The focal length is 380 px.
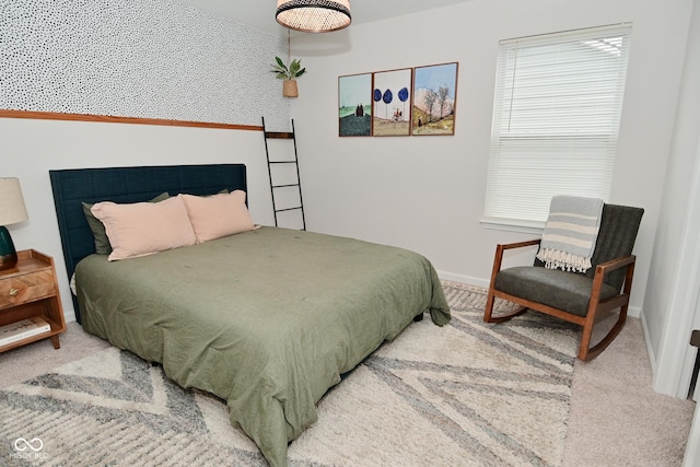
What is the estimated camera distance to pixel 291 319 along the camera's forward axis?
170 centimetres

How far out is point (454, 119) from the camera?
3.47 m

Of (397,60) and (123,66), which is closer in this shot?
(123,66)

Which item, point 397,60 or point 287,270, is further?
point 397,60

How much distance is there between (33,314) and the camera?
262 centimetres

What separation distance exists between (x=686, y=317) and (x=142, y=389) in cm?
283

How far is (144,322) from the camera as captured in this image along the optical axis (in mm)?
2098

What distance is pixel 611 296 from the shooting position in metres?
2.45

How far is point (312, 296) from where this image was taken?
193 cm

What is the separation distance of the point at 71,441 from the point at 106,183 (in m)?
1.84

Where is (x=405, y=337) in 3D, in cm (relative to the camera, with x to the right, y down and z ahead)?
(38, 71, 261)

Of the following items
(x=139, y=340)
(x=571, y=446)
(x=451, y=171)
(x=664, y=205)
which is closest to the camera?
(x=571, y=446)

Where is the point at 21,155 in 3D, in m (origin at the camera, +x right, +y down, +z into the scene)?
(-2.16, -0.51, 2.51)

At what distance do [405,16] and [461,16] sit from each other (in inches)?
21.2

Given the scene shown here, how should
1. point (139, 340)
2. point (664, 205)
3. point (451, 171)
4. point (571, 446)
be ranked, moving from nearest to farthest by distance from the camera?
point (571, 446) < point (139, 340) < point (664, 205) < point (451, 171)

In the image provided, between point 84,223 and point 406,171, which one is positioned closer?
point 84,223

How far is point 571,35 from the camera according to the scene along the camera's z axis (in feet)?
9.54

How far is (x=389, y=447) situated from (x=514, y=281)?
1475 mm

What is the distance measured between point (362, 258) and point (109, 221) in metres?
1.73

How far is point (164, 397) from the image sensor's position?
197 cm

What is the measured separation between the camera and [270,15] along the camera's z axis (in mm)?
3570

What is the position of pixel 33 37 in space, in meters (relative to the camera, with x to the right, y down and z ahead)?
(-2.04, -1.26, 2.47)

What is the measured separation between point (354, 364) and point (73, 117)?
8.51 feet
